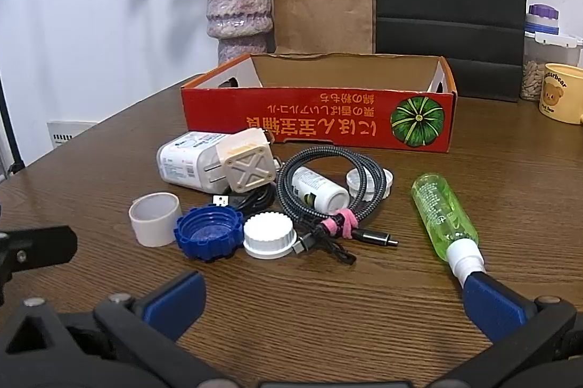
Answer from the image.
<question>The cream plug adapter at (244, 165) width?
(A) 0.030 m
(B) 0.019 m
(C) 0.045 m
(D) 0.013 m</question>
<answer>(C)</answer>
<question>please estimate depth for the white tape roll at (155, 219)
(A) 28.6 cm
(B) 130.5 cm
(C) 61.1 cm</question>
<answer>(A)</answer>
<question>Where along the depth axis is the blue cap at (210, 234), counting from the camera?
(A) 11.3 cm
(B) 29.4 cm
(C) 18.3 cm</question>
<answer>(B)</answer>
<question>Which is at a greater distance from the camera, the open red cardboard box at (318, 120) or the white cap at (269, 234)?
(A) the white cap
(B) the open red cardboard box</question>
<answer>(B)</answer>
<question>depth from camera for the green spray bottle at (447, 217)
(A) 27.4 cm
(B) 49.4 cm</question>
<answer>(A)</answer>
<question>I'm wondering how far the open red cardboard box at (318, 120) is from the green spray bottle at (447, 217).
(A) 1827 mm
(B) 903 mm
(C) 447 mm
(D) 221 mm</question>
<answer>(D)</answer>
